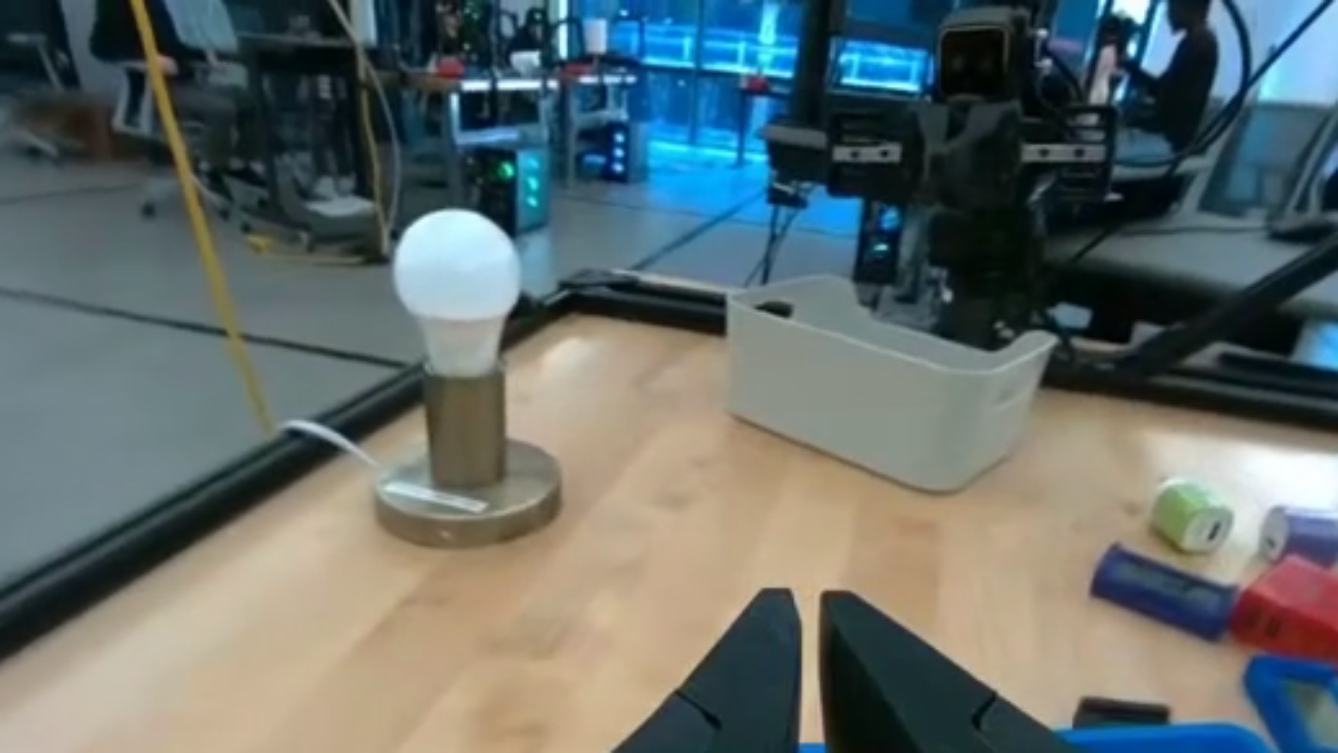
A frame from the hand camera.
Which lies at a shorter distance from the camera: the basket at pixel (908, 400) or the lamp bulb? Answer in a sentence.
The lamp bulb is nearer.
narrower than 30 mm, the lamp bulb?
No
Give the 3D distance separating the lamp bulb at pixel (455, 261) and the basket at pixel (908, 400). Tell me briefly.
Looks like 265 mm.
